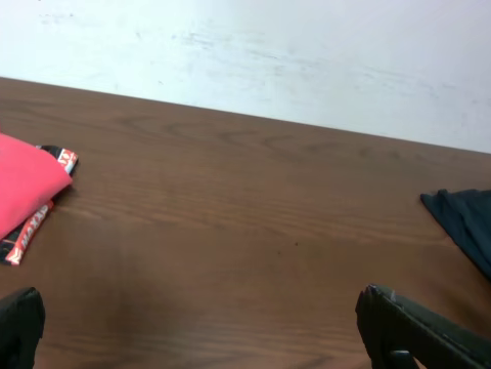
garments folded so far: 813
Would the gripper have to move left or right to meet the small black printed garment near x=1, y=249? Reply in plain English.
Confirmed: left.

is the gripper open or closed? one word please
open

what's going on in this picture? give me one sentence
a brown wooden surface against a pale wall, with reddish-pink and black patterned fabric at the left edge, dark fabric at the right edge, and black gripper fingers in the bottom corners.

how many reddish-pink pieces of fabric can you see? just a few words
just one

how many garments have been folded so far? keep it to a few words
813 garments

